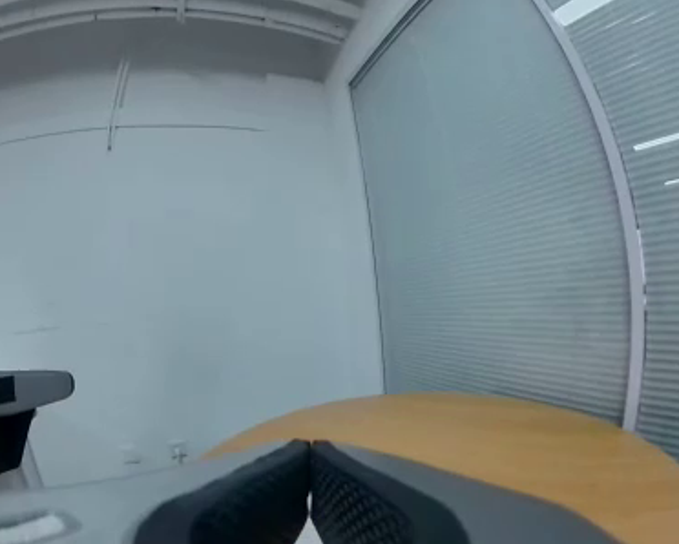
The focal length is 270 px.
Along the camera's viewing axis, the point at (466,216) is 98.3 cm out.
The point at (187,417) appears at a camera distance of 116.4 cm.
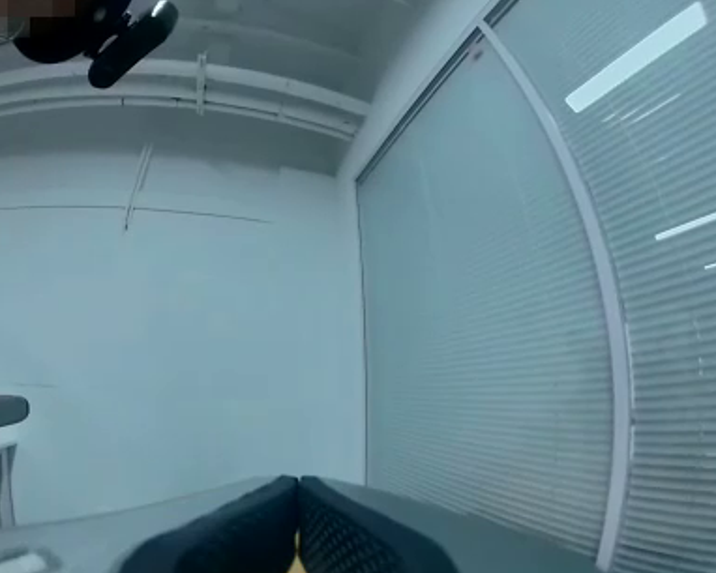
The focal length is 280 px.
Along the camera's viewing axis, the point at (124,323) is 118.5 cm out.
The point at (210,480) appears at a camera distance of 110.7 cm.
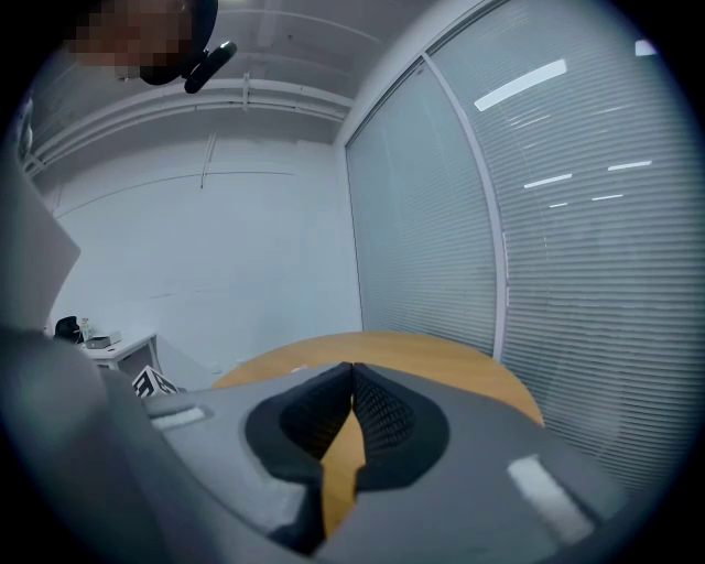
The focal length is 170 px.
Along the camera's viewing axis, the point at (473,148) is 49.8 cm out.
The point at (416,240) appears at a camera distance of 88.2 cm.
